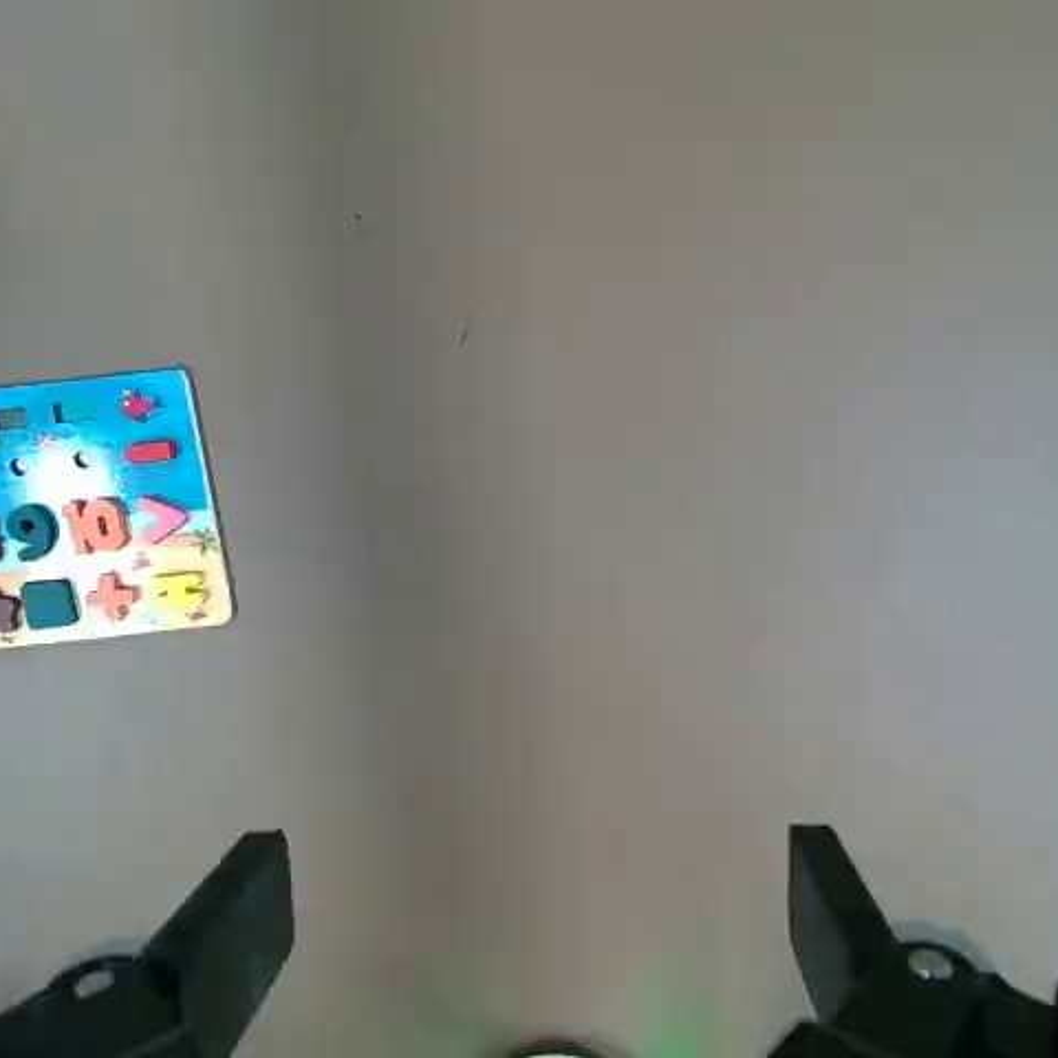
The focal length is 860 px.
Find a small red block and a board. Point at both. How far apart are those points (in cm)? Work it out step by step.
Small red block: at (146, 450), depth ~ 57.8 cm
Board: at (49, 505), depth ~ 58.5 cm
Offset across the image ~ 8.1 cm
Depth offset = 58.5 - 57.8 = 0.7 cm
Distance = sqrt(offset across the image**2 + depth offset**2) = sqrt(8.1**2 + 0.7**2) = 8.1 cm
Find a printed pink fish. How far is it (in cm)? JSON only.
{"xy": [137, 406], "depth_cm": 57.3}
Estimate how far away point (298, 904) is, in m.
0.646
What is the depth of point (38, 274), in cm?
56.1
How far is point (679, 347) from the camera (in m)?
0.567
